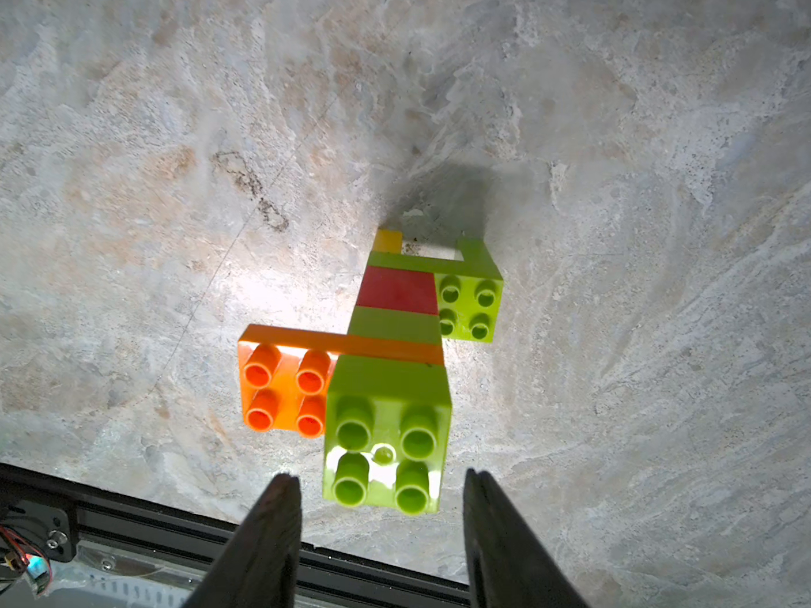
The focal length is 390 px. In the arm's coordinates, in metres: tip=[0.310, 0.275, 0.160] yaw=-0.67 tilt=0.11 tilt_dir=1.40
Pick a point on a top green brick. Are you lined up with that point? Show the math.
Top green brick: pixel (385, 446)
Going straight down, the gripper lands at: (378, 454)
Error right in the image ~ 0.002 m
Error up in the image ~ 0.003 m
Image right, in the arm's axes = (cos(yaw), sin(yaw)) = (cos(-0.67), sin(-0.67)) = (0.784, -0.621)
Image up, in the arm's axes = (-sin(yaw), cos(yaw)) = (0.621, 0.784)
Move = error right * image right + error up * image up = 0.002 * (0.784, -0.621) + 0.003 * (0.621, 0.784) = (0.003, 0.001) m
Target = tip + move = (0.310, 0.275) + (0.003, 0.001) = (0.313, 0.276) m
Length of the move = sqrt(0.003**2 + 0.001**2) = 0.003 m
Lined up (within 0.02 m)? 0.003 < 0.02, so yes
